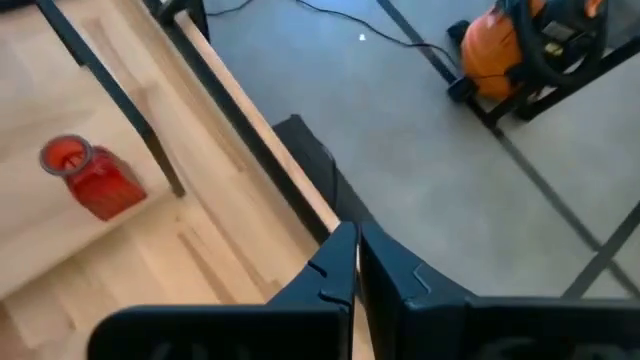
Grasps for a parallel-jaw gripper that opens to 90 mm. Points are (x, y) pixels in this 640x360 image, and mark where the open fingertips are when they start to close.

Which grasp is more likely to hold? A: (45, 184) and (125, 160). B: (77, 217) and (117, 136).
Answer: A

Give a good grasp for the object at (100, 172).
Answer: [[48, 187], [121, 153]]

